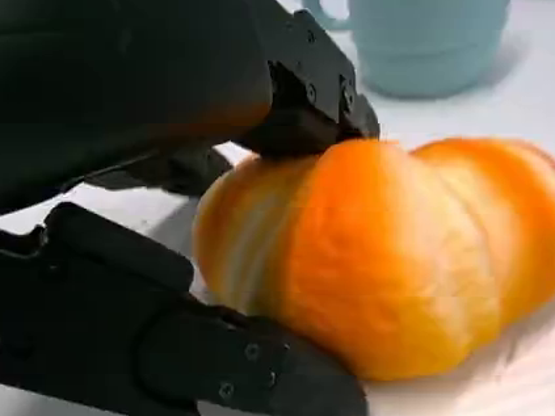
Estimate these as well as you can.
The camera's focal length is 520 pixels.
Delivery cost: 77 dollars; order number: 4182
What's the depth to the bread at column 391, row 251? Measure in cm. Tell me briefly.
The bread at column 391, row 251 sits about 10.6 centimeters away.
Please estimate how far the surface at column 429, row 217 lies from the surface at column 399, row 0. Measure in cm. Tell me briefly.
Roughly 15.7 centimeters.
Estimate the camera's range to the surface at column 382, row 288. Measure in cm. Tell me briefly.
Roughly 10.5 centimeters from the viewpoint.
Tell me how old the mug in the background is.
The photo can't show how old the mug is.
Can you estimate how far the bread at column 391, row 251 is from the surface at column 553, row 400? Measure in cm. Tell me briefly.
5.4 centimeters or so.
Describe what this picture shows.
A black robotic gripper is around a golden-orange bread roll on a white surface, with part of a light-blue mug behind it.
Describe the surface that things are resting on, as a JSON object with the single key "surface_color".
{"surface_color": "white"}
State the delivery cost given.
77 dollars
